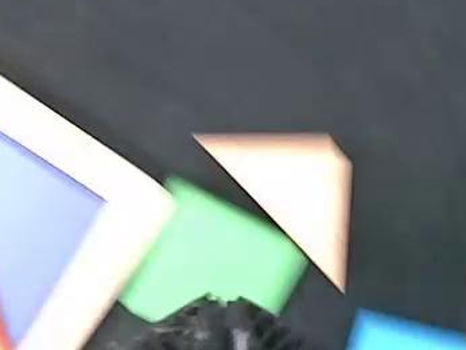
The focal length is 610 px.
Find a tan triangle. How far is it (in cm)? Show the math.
Location: (294, 194)
Edge pixels: (268, 213), (338, 146)
Span in the image = √((338 − 268)² + (213 − 146)²) = 97 px
Actual span ≈ 2.6 cm
Distance from the camera = focal length × actual span ÷ span in the image = 610 × 2.6 ÷ 97 = 16.4 cm
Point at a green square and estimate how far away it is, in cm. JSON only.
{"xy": [212, 263], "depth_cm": 16.0}
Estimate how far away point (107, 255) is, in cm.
15.9
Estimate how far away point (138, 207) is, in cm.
15.7
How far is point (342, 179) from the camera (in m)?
0.163
